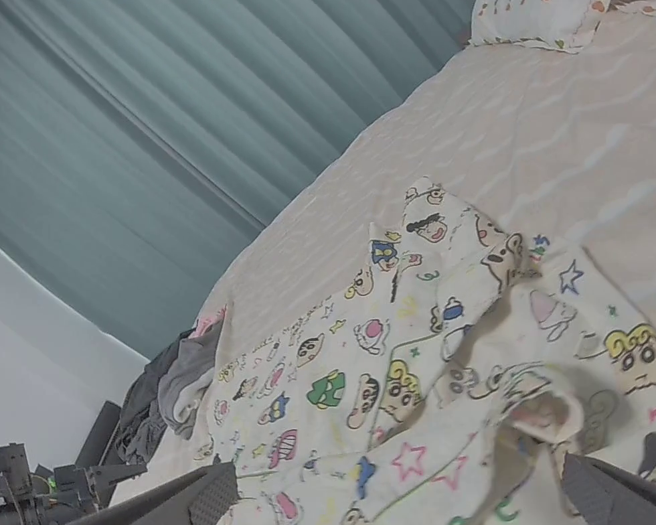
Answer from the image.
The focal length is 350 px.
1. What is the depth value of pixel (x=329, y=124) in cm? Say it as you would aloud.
One hundred sixty centimetres.
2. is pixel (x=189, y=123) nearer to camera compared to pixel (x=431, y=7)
Nope.
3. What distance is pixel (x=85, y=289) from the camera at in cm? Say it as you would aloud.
Two hundred twenty-nine centimetres.
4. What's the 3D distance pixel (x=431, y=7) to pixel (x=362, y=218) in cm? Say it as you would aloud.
One hundred twenty-six centimetres.
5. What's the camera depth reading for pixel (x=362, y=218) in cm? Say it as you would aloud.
Sixty-three centimetres.
